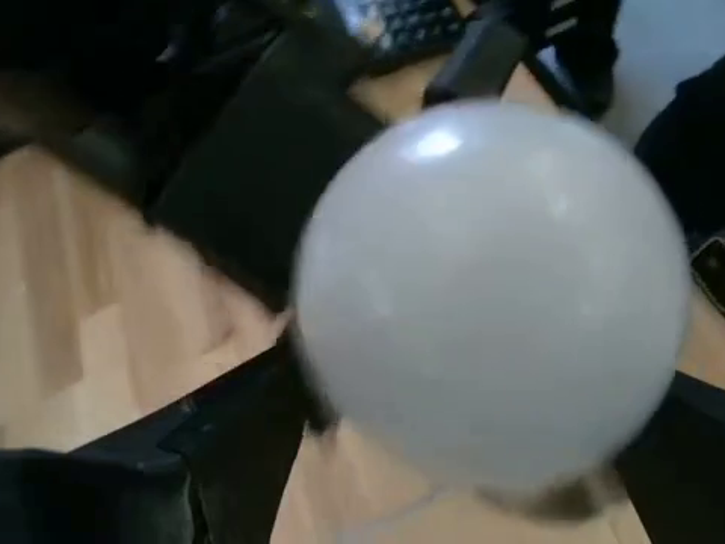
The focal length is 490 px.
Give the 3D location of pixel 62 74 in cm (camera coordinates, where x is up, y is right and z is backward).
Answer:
(4.5, -6.8, -11.5)

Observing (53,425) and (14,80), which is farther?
(53,425)

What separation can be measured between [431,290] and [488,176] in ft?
0.062

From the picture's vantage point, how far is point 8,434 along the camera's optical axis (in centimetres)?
39.1

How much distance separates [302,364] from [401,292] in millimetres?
34

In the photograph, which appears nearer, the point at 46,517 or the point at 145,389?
the point at 46,517

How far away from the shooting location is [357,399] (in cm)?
8.0

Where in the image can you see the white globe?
(490, 295)

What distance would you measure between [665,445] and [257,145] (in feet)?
0.291

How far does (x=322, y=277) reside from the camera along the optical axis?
7.7 cm

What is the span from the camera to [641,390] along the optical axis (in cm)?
7.3

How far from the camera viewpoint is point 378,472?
0.323 metres

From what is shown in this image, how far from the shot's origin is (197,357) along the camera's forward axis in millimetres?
384

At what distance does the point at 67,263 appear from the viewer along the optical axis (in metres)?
0.449

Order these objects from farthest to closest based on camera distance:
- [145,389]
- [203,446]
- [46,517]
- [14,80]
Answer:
[145,389] > [14,80] > [203,446] > [46,517]

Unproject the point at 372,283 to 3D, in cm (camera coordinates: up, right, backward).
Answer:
(-0.2, 0.2, -7.3)

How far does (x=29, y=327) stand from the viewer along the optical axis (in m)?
0.428

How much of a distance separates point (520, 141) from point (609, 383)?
0.127ft
